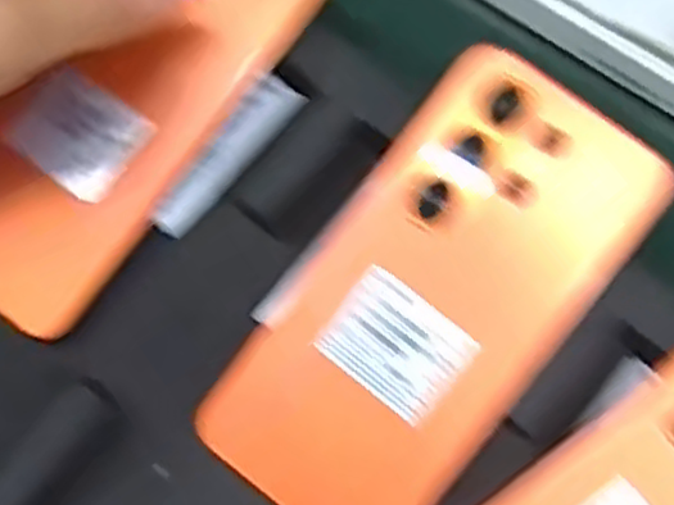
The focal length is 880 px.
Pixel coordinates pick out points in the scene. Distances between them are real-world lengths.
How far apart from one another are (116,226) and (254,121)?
0.220ft

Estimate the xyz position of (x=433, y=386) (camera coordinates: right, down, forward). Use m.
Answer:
(0.032, 0.044, 0.293)

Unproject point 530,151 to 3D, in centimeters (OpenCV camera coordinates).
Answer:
(6.5, -3.4, 29.7)

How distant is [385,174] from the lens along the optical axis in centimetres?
30.5

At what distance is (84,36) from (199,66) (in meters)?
0.051

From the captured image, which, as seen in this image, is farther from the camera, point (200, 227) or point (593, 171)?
point (200, 227)

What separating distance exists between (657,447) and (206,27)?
0.683 ft

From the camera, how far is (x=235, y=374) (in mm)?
303

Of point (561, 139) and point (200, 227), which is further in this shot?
point (200, 227)

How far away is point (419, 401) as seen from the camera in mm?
294

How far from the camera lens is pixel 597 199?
0.953ft

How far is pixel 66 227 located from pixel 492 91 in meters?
0.155

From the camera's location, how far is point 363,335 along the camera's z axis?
0.294 meters

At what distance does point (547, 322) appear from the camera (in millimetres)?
294

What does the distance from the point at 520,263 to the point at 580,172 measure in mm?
36

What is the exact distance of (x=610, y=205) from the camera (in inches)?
11.39

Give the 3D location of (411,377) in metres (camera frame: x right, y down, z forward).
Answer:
(0.025, 0.042, 0.294)

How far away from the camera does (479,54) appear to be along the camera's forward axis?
0.301 metres

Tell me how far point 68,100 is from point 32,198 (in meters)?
0.037

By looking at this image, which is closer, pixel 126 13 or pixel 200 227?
pixel 126 13

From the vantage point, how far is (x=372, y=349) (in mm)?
294
